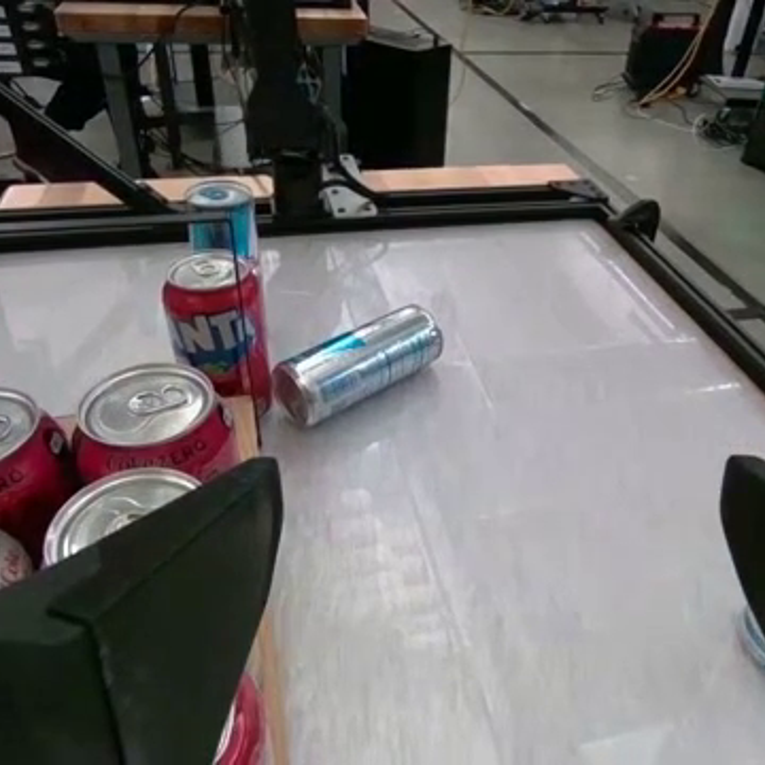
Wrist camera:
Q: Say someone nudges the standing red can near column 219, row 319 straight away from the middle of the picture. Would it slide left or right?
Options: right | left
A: left
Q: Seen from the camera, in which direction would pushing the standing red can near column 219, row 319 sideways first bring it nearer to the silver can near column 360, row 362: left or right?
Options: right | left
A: right
